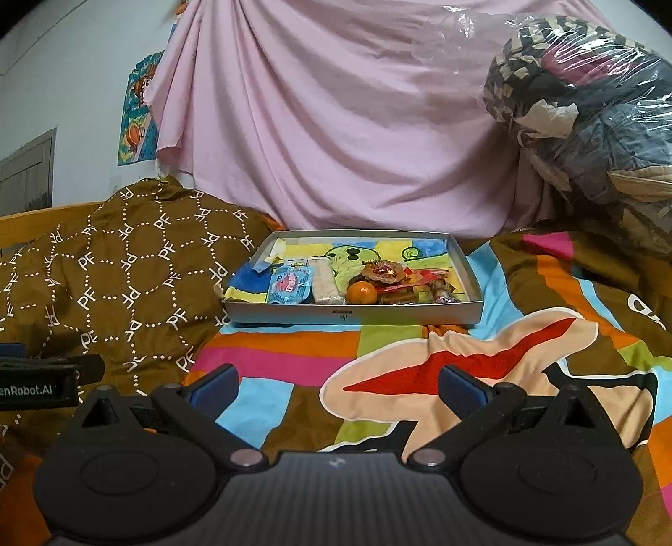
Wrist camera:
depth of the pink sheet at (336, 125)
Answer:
24.1in
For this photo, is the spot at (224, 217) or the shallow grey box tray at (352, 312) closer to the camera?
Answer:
The shallow grey box tray at (352, 312)
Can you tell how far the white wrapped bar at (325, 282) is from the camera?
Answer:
17.2in
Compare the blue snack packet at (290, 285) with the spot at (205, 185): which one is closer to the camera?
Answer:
The blue snack packet at (290, 285)
